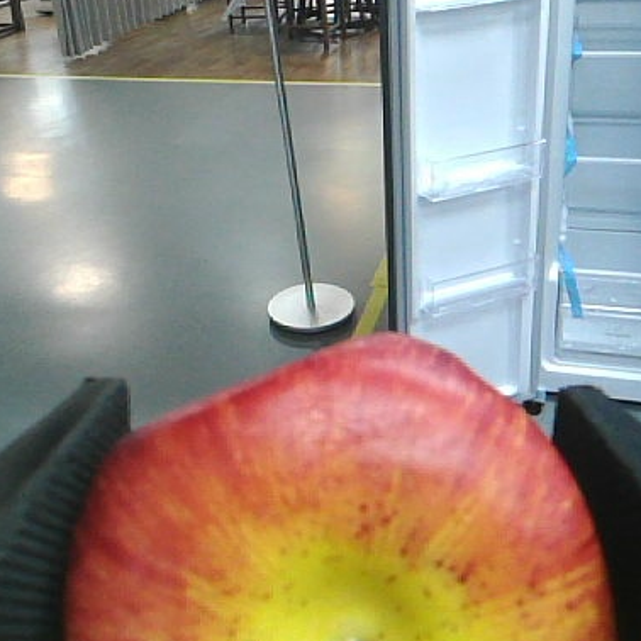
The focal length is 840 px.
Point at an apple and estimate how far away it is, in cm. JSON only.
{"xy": [356, 509], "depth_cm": 8.7}
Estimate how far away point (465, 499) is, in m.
0.088
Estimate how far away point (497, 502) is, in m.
0.089
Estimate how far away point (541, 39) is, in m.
1.666
